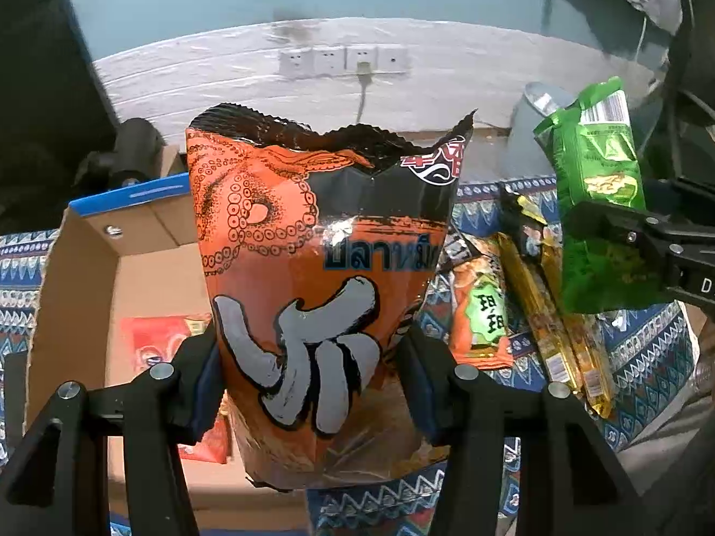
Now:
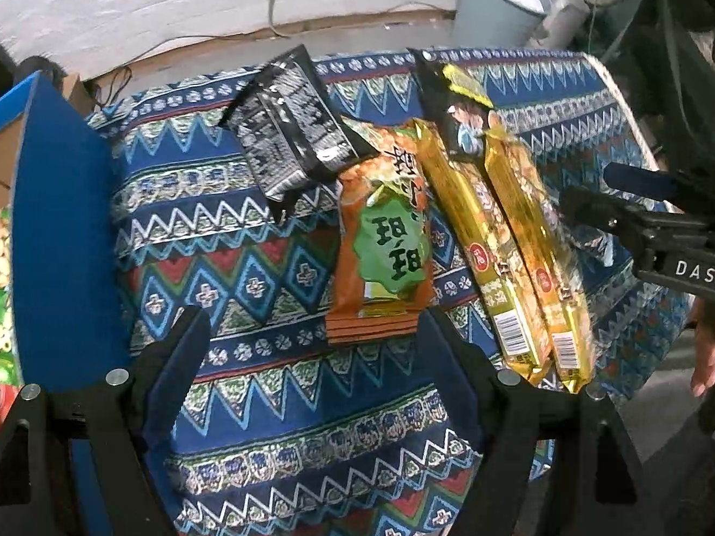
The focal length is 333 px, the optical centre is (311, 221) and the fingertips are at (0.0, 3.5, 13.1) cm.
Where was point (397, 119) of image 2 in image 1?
[485, 232]
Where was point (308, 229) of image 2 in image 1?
[431, 303]
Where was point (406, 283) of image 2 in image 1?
[495, 335]
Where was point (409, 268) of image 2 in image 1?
[497, 326]
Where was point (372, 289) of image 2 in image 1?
[476, 338]
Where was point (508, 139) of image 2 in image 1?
[556, 245]
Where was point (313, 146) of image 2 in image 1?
[445, 248]
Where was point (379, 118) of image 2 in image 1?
[473, 231]
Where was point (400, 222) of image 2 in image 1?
[492, 298]
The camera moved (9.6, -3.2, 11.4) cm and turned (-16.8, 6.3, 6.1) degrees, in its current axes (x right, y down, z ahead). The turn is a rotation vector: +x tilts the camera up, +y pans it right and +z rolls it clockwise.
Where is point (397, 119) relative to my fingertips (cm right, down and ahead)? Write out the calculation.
In image 1: (485, 232)
Lens distortion: too large to triangulate
Depth by eye: about 27.7 cm
Right of the camera: about 7.6 cm
Down from the camera: about -9.0 cm
From the fingertips = (right, down, depth) - fingertips = (7.6, -9.0, 27.7) - (0.0, 3.5, 13.1) = (7.6, -12.5, 14.6) cm
If I closed now, would that point be between the fingertips? no
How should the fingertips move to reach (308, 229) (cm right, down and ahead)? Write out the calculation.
In image 1: (431, 303)
Lens distortion: too large to triangulate
Depth by eye: about 24.1 cm
Right of the camera = (x - centre x) * depth / focal length = (308 - 311) * 24.1 / 333 = -0.2 cm
Down from the camera = (y - centre y) * depth / focal length = (229 - 221) * 24.1 / 333 = 0.6 cm
From the fingertips = (right, down, depth) - fingertips = (-0.2, 0.6, 24.1) - (0.0, 3.5, 13.1) = (-0.2, -2.9, 11.0) cm
If I closed now, would that point be between the fingertips? no
